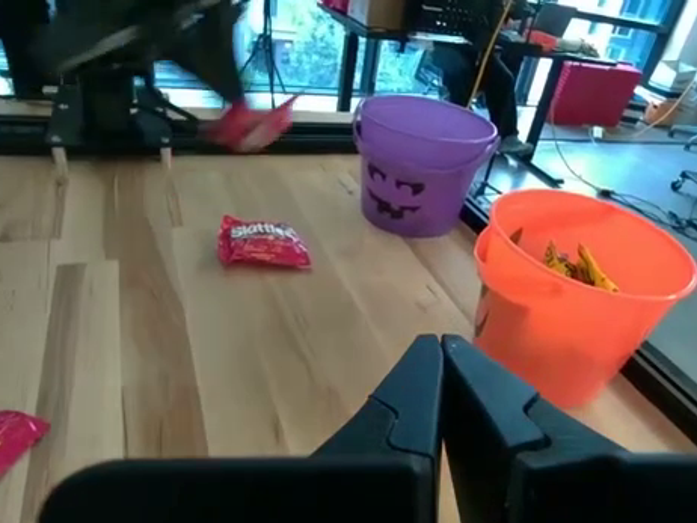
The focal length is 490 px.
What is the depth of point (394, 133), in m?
0.46
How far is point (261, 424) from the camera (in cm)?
30.3
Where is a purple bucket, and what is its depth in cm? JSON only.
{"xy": [430, 145], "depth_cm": 45.5}
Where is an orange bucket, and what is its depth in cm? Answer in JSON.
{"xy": [561, 329], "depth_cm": 31.1}
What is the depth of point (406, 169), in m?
0.48
